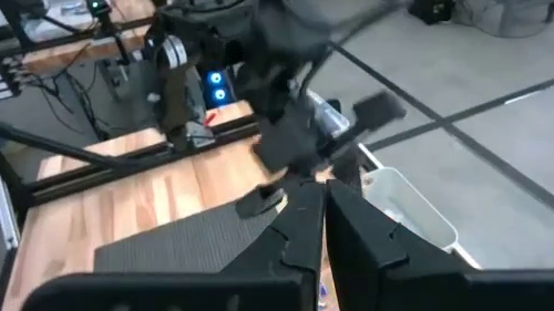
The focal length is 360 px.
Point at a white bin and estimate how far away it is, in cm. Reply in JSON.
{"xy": [391, 194], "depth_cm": 70.6}
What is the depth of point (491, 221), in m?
1.67
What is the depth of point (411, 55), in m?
3.09
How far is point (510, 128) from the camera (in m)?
2.19
